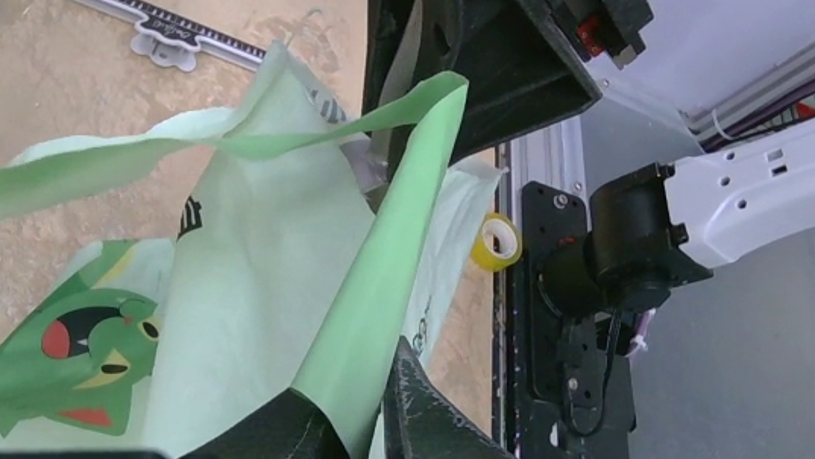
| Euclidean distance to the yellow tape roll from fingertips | 374 millimeters. |
